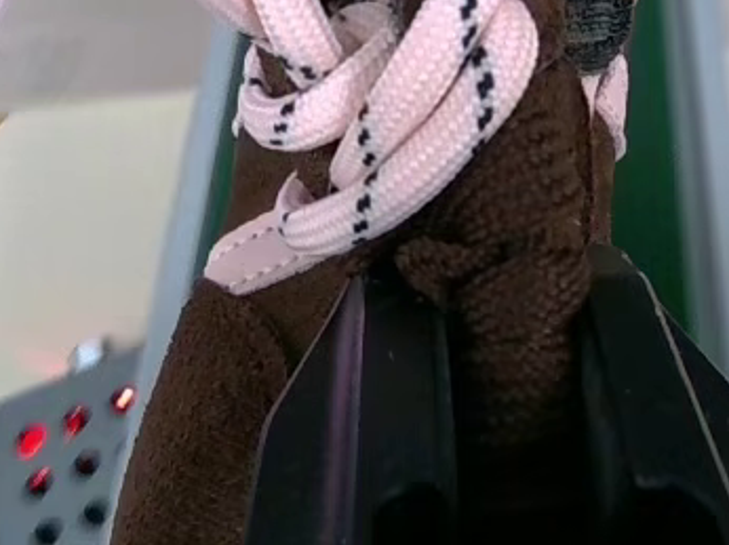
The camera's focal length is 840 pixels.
Query: which is deeper the point at (70, 432) or the point at (449, 41)
Return JSON.
Result: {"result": "point at (70, 432)"}
Query: what is distance between the point at (85, 518) and the point at (569, 419)
Answer in cm. Return JSON.
Result: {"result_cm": 14.1}
Query: Tell me the distance between the point at (439, 413) and the point at (70, 432). Answer in cm. Return JSON.
Result: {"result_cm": 14.8}
